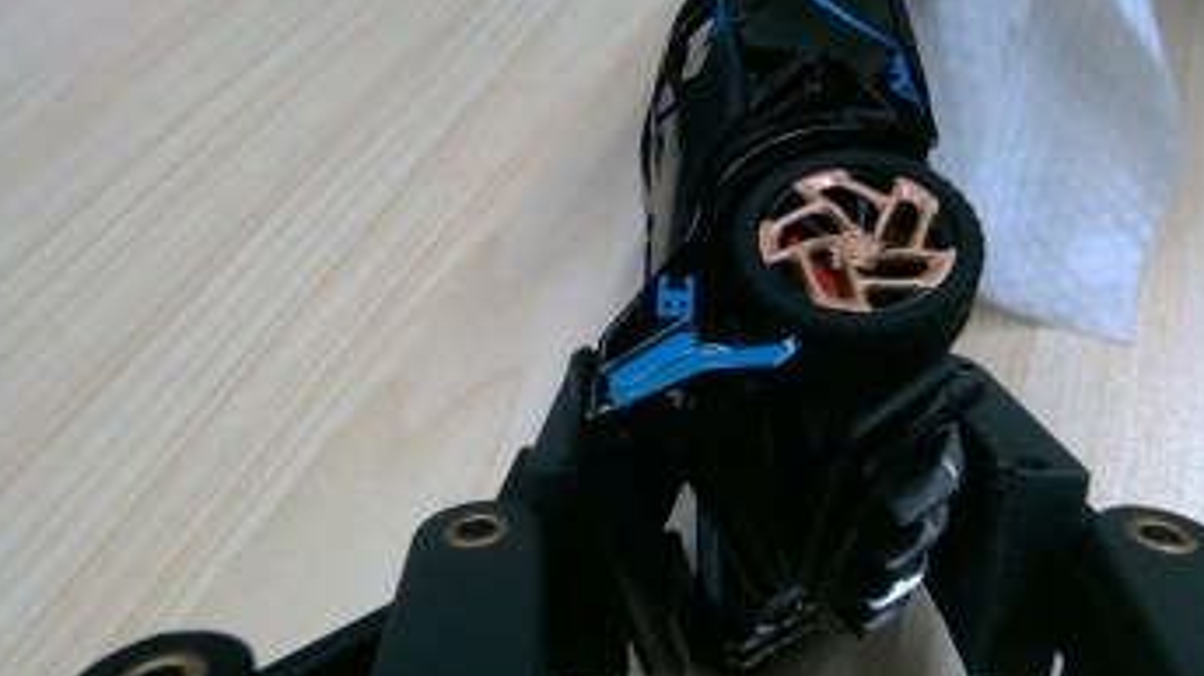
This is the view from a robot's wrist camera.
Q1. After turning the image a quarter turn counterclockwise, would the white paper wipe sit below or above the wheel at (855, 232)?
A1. above

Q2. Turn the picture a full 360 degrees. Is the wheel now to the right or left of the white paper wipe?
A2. left

